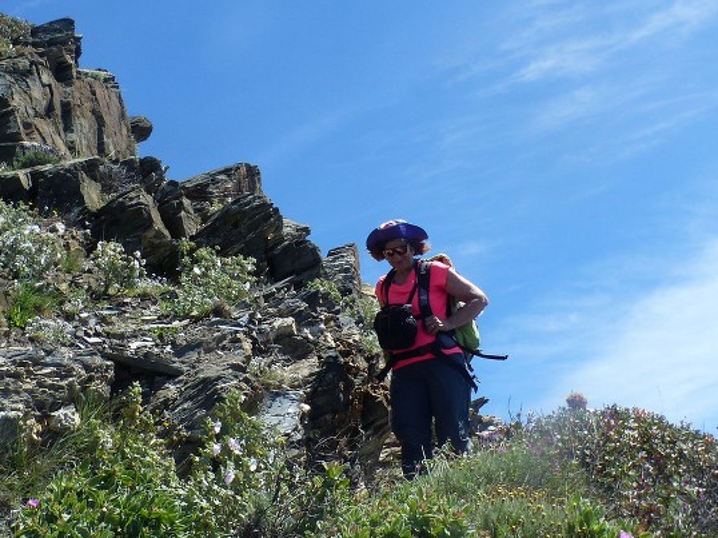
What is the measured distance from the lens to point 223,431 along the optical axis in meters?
6.81

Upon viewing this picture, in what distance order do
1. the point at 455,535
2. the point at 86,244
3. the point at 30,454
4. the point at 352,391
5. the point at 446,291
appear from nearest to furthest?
the point at 455,535 < the point at 30,454 < the point at 446,291 < the point at 352,391 < the point at 86,244

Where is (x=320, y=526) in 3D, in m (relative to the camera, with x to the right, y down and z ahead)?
(-0.19, 1.24, 4.96)

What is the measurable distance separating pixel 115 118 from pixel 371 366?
12378 millimetres

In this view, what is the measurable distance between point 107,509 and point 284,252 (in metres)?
8.68

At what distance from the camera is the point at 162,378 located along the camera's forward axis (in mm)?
8129

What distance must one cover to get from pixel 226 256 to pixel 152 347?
492cm

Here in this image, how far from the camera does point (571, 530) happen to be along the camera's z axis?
4881mm

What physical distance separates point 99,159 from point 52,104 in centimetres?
358

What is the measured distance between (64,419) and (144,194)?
22.7 ft

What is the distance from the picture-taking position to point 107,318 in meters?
9.87

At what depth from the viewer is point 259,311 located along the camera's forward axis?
397 inches

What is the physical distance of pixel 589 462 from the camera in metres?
7.50

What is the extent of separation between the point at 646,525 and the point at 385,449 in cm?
374

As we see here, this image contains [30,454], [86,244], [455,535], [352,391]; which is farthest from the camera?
[86,244]

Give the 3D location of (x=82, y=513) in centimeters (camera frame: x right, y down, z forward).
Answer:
(-144, 127, 525)

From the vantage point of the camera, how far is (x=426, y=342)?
7661 mm

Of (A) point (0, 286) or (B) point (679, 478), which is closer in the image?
(B) point (679, 478)

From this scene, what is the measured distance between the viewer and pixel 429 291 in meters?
7.83

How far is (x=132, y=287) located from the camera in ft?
37.9

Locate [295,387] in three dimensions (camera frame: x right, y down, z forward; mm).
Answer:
(-546, 1017, 8781)

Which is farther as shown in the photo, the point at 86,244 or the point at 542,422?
the point at 86,244
